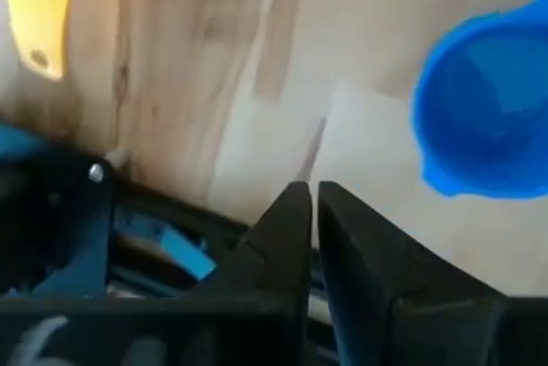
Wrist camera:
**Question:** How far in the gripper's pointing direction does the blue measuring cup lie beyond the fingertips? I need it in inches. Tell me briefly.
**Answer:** Roughly 4.2 inches ahead of the tips.

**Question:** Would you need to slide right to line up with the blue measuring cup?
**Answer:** Yes

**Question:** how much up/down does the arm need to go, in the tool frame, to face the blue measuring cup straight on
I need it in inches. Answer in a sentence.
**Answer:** The blue measuring cup is 0.2 inches up.

